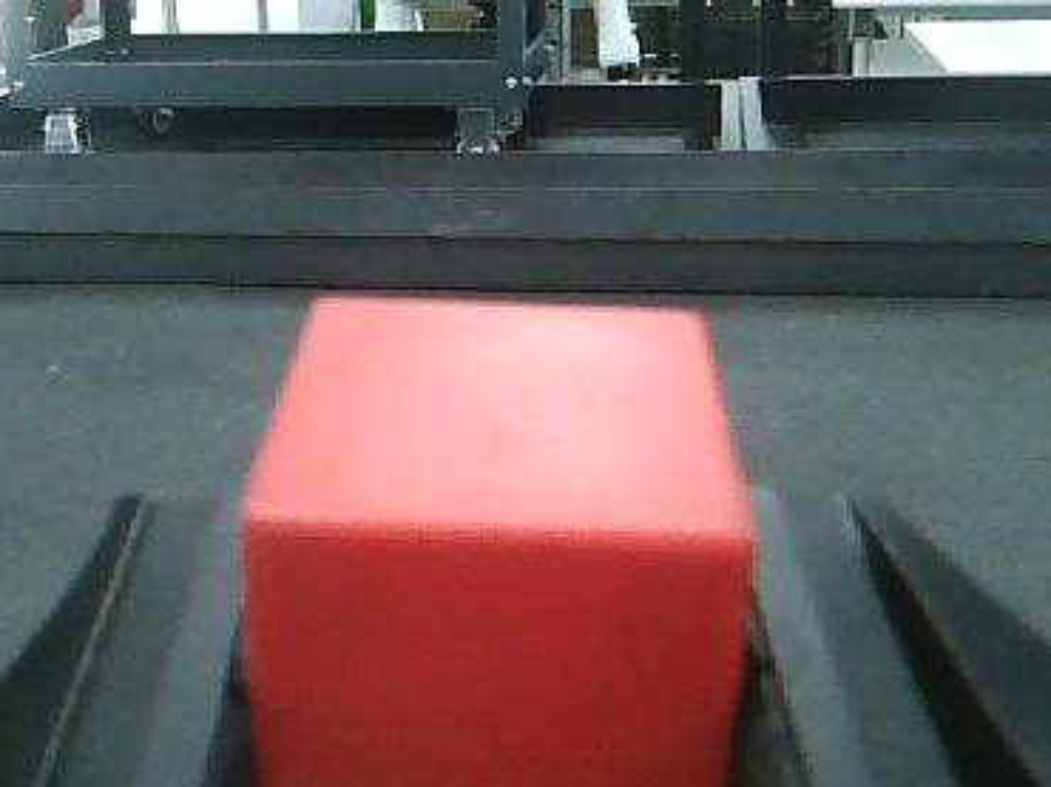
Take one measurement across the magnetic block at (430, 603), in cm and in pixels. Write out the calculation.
True span ≈ 3.1 cm
Opposite edges: (249, 594), (749, 620)
Span in pixels = √((749 - 249)² + (620 - 594)²) = 501 px
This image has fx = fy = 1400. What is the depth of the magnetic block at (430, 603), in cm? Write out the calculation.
Depth = focal length × true span / span in pixels = 1400 × 3.1 / 501 = 8.7 cm
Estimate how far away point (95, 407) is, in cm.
84.9
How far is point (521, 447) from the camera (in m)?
0.09
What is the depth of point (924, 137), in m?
1.82
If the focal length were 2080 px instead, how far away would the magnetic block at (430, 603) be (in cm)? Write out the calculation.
Depth = focal length × true span / span in pixels = 2080 × 3.1 / 501 = 12.9 cm
